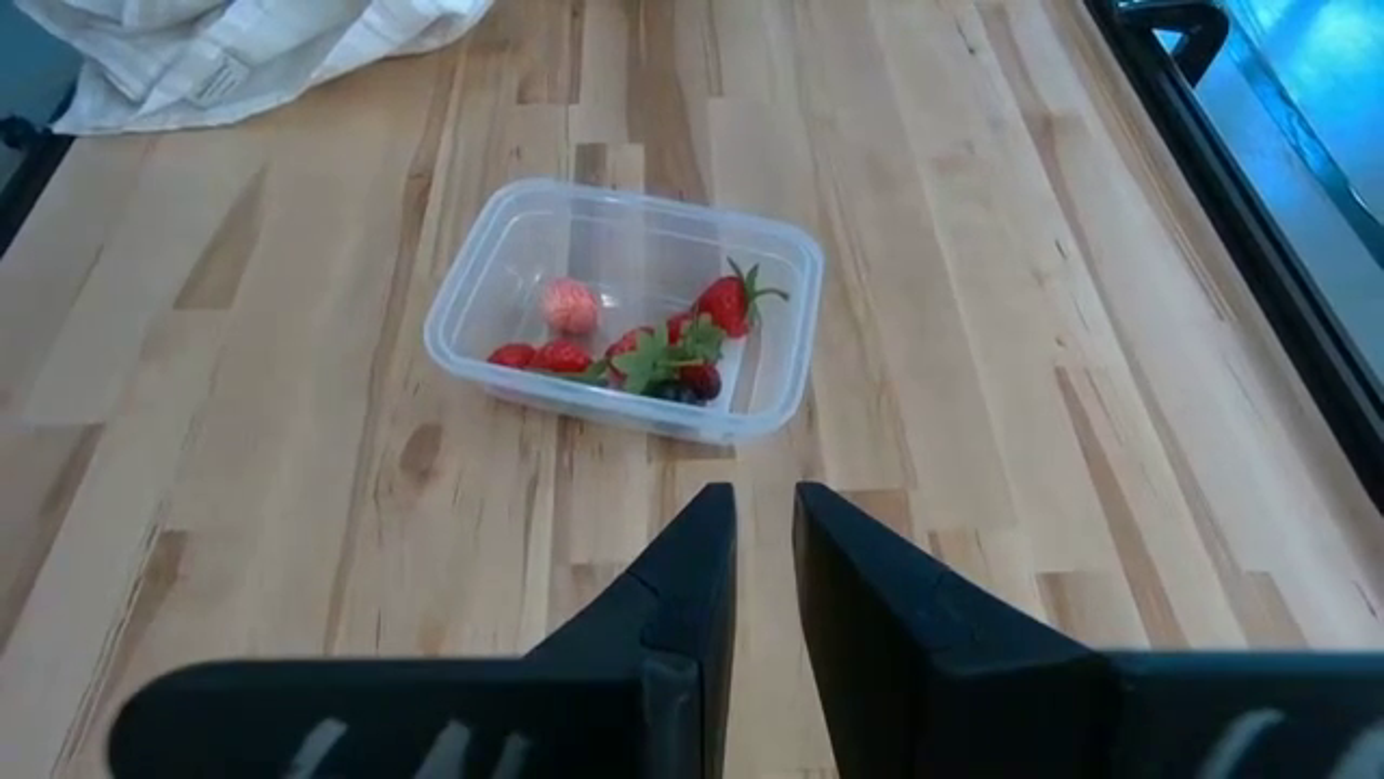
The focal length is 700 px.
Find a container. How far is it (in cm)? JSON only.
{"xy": [645, 247], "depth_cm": 38.2}
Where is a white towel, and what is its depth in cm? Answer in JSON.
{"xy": [195, 61], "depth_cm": 43.0}
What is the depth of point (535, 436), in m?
0.34
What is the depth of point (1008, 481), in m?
0.34
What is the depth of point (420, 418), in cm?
34.6
